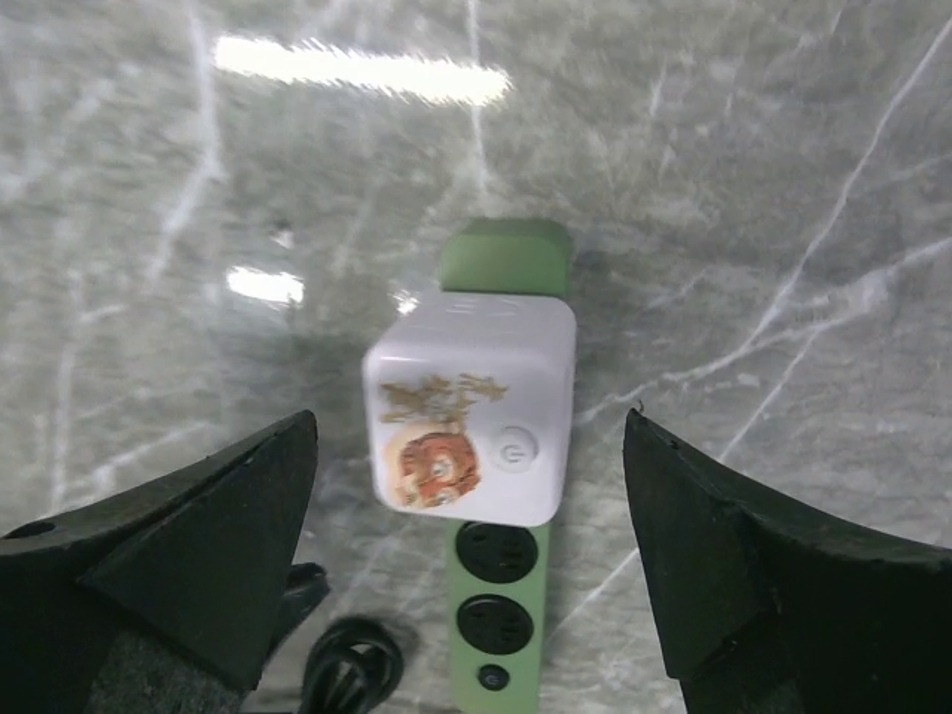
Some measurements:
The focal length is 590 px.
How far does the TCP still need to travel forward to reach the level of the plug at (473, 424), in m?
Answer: 0.008 metres
